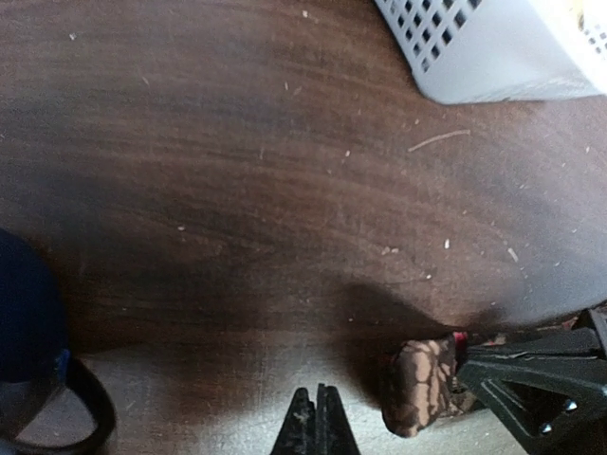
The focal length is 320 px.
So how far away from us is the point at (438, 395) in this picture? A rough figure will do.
107 mm
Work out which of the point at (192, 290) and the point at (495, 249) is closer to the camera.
the point at (192, 290)
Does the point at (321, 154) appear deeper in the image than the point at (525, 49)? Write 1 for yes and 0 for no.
1
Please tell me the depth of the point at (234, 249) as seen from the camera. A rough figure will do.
128 mm
